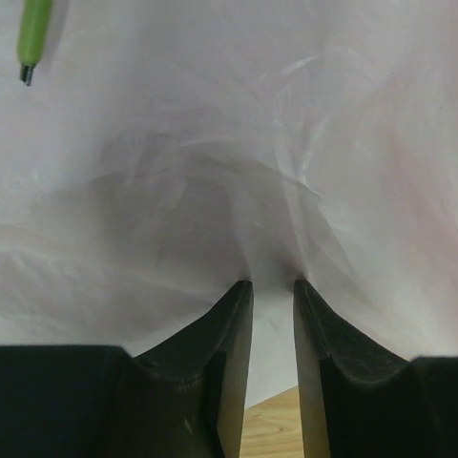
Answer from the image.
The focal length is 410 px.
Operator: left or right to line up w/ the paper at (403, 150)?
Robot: Right.
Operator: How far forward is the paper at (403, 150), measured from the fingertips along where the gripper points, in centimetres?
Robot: 4.0 centimetres.
